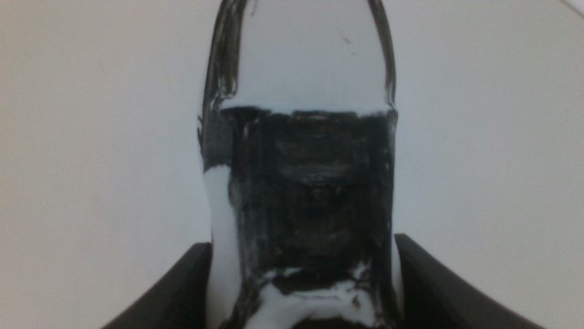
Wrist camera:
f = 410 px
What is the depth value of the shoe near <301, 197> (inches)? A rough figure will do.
About 4 in.
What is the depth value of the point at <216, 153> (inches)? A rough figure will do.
About 4 in.
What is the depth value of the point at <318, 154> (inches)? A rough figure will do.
About 4 in.
